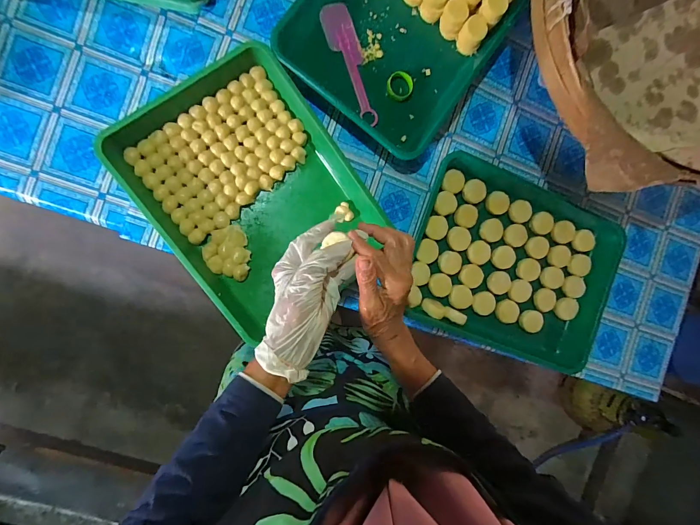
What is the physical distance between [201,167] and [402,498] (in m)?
0.473

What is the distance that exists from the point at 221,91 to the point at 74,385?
125.0cm

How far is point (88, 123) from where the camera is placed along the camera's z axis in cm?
49.9

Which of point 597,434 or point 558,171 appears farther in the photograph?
point 597,434

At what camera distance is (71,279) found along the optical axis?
1.144 metres

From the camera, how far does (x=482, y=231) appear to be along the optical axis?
1.850ft

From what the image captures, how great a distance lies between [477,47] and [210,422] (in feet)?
2.175

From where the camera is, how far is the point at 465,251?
1.843ft

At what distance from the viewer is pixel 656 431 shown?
1.171 metres

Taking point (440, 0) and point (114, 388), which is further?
point (114, 388)

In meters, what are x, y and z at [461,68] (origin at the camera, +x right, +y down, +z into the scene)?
(0.188, -0.326, 0.556)

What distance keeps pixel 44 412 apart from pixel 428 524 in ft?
5.008

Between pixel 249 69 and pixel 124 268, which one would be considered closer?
pixel 249 69

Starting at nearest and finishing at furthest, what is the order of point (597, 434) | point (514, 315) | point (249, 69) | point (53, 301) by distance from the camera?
point (249, 69), point (514, 315), point (53, 301), point (597, 434)

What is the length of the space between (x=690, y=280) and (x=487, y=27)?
61.8 cm

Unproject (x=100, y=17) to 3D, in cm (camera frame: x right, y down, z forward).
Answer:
(-37.8, -37.1, 50.1)

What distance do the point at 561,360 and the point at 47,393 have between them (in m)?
1.562

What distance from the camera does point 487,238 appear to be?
0.562 m

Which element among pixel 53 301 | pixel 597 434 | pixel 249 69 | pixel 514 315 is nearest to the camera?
pixel 249 69

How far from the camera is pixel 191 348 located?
4.175 ft

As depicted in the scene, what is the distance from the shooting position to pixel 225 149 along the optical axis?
1.604 ft

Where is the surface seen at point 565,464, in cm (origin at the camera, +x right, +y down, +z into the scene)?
(98.5, 92.3, 151.6)

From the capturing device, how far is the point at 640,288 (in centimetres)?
62.9
